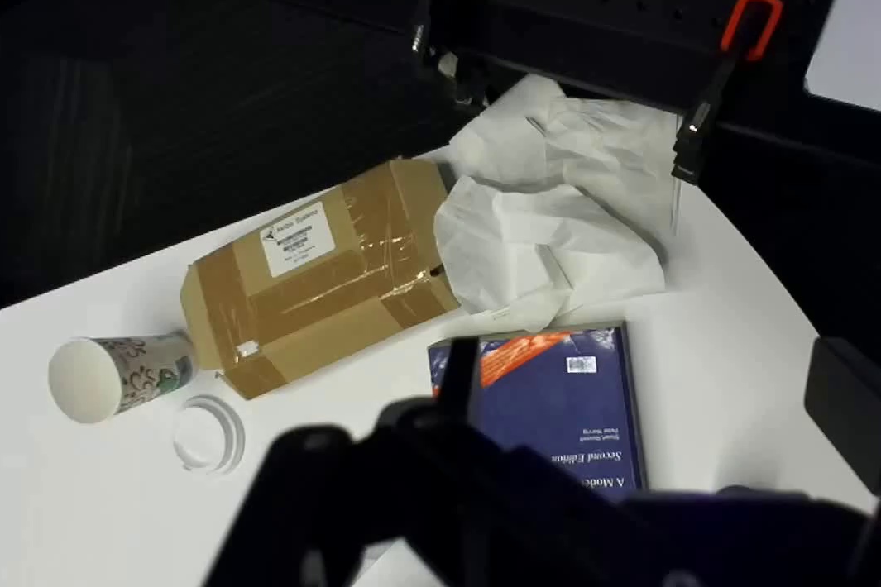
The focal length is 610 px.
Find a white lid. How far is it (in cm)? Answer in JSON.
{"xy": [209, 428], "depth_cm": 67.2}
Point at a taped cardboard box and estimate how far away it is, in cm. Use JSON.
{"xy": [304, 292], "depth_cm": 58.8}
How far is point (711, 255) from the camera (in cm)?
54.7
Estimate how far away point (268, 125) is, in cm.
162.3
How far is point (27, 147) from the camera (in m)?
1.833
